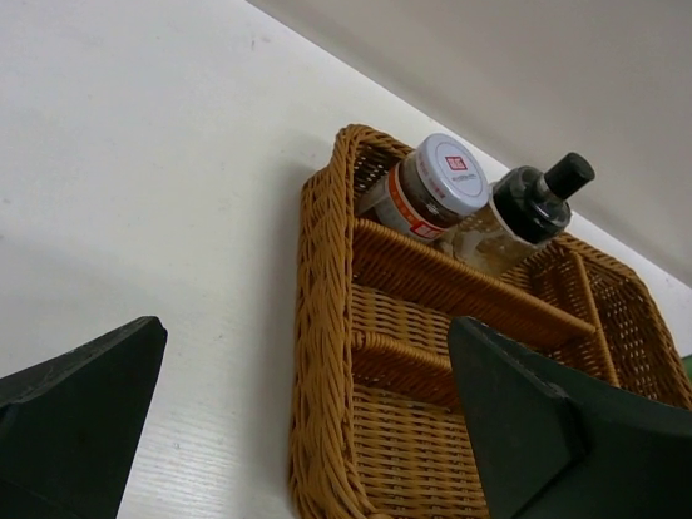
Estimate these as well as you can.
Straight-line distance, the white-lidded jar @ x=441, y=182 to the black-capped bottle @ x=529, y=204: 0.08 metres.
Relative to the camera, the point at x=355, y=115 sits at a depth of 0.50 metres.
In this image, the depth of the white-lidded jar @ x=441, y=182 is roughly 0.32 metres.
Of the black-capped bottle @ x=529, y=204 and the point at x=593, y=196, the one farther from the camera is the point at x=593, y=196.
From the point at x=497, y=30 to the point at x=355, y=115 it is 0.19 metres.
